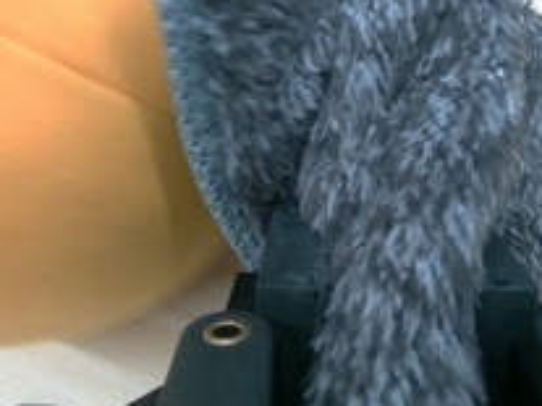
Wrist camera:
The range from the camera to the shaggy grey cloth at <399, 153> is 3 inches.
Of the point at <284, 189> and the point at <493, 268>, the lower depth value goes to the point at <493, 268>.
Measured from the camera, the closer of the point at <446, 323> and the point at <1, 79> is the point at <446, 323>.
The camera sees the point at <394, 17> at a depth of 4 inches.
